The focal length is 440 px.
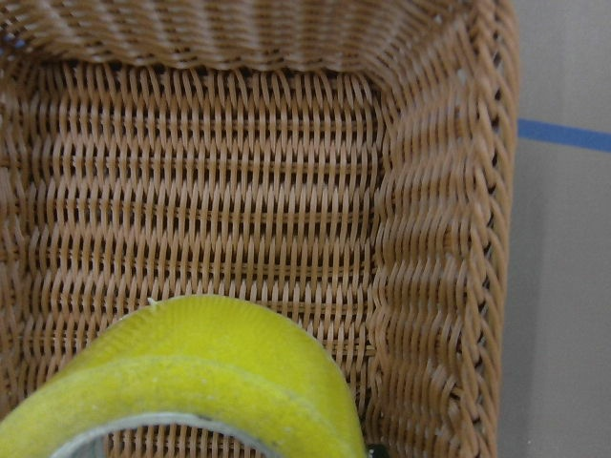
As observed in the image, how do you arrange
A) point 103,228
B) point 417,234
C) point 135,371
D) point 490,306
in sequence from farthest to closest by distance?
point 103,228 > point 417,234 > point 490,306 > point 135,371

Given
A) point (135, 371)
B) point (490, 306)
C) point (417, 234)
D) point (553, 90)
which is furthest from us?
point (553, 90)

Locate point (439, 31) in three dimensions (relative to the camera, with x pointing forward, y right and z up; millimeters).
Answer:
(180, 54, 81)

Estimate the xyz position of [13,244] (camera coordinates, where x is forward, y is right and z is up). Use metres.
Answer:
(0.209, -0.138, -0.007)

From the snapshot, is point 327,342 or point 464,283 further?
point 327,342

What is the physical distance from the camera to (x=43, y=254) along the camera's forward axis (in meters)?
0.212

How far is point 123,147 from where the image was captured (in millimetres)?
212

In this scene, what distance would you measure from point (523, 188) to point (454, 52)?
0.093 meters

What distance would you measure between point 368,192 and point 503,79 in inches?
3.02

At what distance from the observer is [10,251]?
20.7 cm

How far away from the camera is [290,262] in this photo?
0.217 meters

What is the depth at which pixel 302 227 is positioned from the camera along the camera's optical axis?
0.214 m

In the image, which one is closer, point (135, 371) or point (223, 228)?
point (135, 371)

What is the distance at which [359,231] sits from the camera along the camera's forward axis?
21.8 centimetres

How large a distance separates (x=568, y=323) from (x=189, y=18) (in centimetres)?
24.0

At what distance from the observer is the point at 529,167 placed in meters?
0.233

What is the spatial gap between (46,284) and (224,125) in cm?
11.5

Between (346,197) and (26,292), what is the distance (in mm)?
161

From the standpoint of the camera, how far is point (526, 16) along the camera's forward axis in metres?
0.232

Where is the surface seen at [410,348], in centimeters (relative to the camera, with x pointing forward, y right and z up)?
(19.2, 4.6, -5.1)

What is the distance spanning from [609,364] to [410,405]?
0.125m

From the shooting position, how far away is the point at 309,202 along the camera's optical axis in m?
0.217

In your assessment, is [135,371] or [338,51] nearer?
[135,371]
